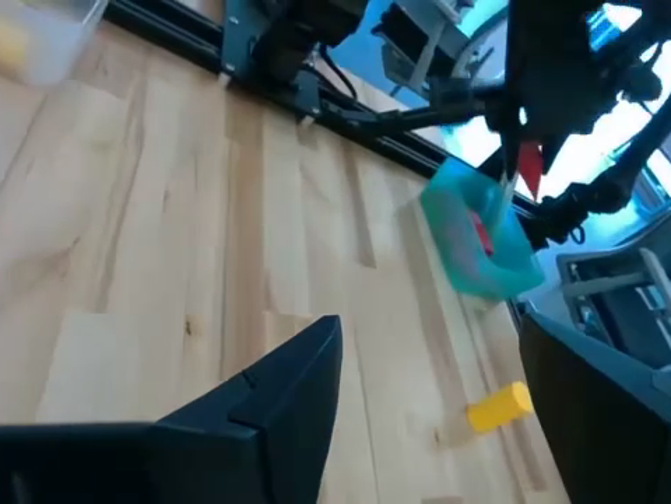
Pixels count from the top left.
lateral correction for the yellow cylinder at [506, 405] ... Right
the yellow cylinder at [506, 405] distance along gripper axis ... 25.1 centimeters
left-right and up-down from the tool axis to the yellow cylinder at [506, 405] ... 9.8 centimeters right and 21.7 centimeters down
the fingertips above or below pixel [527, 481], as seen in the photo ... Above
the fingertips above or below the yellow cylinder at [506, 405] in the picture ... Above
